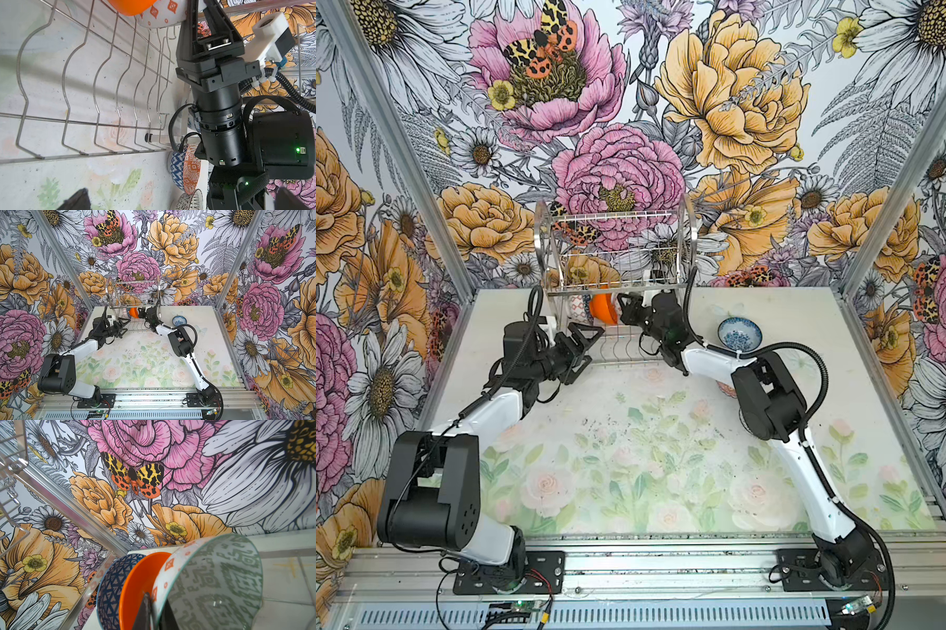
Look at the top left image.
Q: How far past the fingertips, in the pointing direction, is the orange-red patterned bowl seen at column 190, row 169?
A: 288mm.
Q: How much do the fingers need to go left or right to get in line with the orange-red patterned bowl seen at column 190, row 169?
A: Right 22mm.
